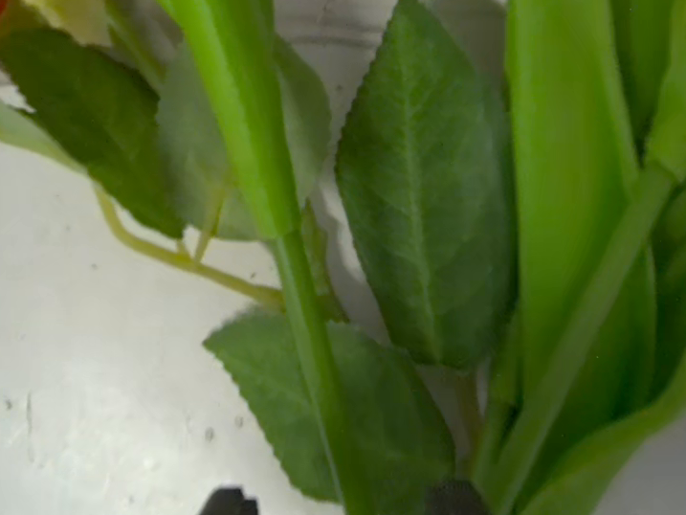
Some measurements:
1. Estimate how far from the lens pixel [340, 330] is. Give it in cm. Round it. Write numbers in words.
twelve centimetres
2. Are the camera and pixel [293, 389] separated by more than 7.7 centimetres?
yes
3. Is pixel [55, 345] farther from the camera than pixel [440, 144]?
yes
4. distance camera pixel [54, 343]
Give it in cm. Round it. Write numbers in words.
fourteen centimetres
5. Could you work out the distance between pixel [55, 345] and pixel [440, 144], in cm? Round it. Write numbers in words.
nine centimetres
